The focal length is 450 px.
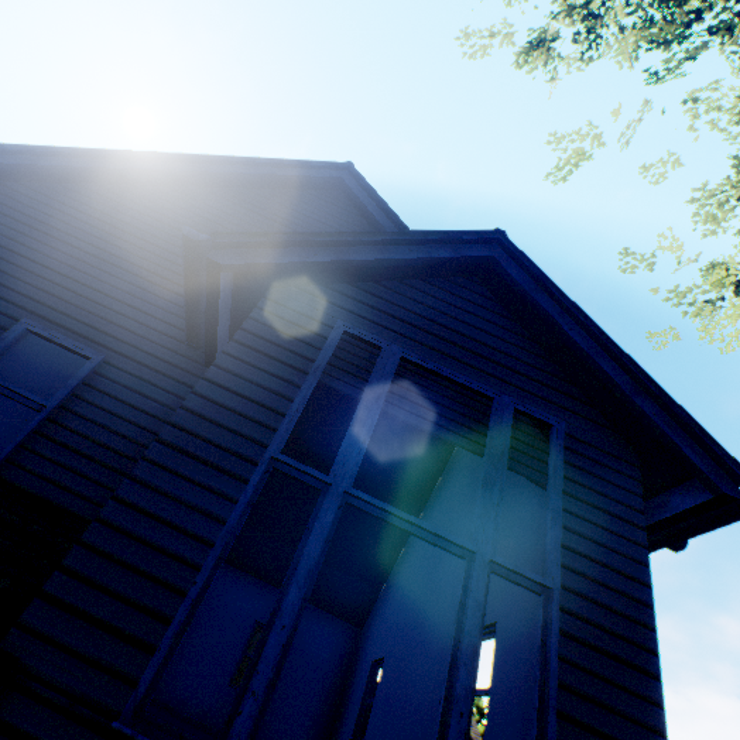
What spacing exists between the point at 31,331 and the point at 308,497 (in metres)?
9.19

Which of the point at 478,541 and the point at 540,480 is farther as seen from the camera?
the point at 540,480

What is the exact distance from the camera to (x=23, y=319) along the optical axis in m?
4.79

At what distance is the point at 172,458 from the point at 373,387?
1.86m

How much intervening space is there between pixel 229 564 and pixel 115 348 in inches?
400

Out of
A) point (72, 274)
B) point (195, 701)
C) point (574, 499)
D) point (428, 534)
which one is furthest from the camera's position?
point (195, 701)

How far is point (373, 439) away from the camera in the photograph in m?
12.4

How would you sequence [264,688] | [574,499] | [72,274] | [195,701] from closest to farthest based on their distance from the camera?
[264,688] < [574,499] < [72,274] < [195,701]

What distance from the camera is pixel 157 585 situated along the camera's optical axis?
285 centimetres

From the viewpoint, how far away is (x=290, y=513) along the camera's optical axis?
12.9 m

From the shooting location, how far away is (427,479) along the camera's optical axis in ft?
41.1

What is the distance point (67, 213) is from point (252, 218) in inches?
102

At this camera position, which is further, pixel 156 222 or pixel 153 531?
pixel 156 222

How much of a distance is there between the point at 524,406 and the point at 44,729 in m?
4.34

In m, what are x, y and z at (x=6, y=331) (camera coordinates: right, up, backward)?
(-4.03, 0.43, -4.71)

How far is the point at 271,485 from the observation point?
41.9ft

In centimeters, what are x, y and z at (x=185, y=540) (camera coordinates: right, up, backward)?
(-127, -116, -305)

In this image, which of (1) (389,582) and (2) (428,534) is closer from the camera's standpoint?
(2) (428,534)

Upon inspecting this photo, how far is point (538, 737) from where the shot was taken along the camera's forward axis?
10.1 ft

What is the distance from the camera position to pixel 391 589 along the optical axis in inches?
482

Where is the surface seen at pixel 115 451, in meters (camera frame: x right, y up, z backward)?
(-2.53, -0.80, -4.34)

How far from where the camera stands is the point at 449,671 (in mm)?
3141

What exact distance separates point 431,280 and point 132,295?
3.75 metres
